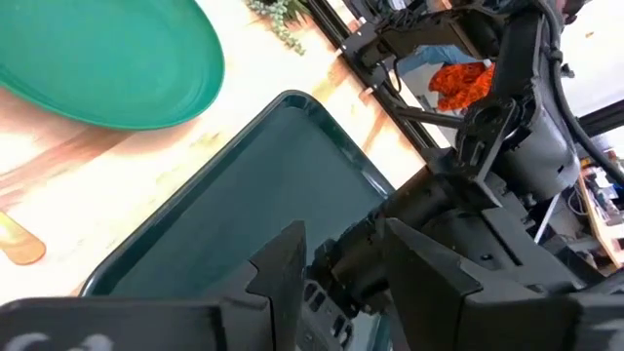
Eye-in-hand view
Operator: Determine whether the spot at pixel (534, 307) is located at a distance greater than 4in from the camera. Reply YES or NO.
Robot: NO.
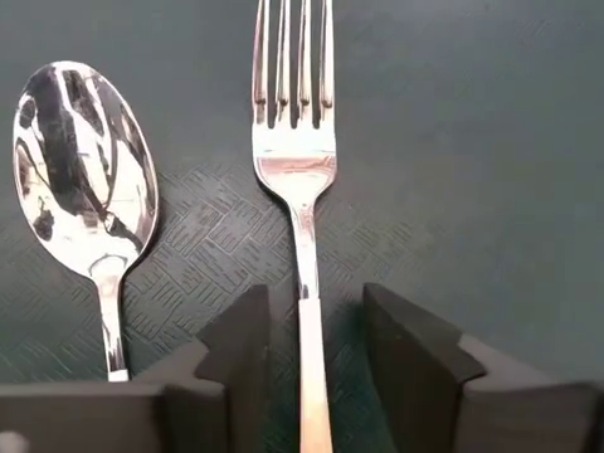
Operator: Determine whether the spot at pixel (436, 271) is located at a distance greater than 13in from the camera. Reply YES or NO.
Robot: NO.
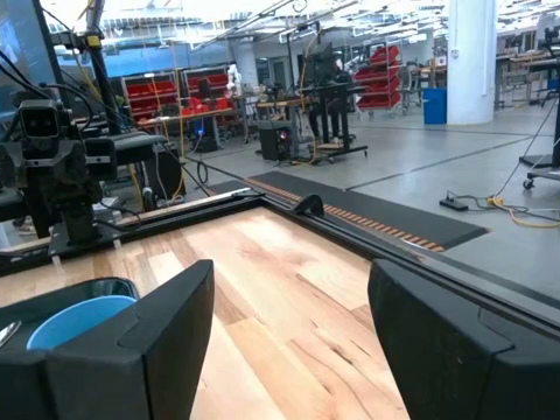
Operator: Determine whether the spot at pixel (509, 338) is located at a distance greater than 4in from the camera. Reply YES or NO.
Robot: NO.
